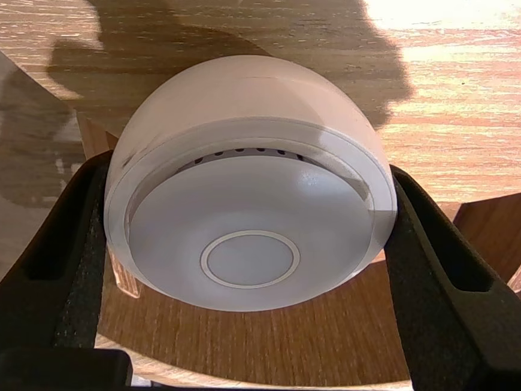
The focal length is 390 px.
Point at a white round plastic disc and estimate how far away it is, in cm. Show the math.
Location: (251, 228)
Edges: (129, 233), (370, 233)
Size in pixels = 370 - 129 = 241 px
Physical size ≈ 6.5 cm
Depth = focal length * physical size / size in pixels = 390 * 6.5 / 241 = 10.5 cm
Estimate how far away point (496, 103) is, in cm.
14.3
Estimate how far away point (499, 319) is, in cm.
7.5
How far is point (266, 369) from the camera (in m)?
0.272
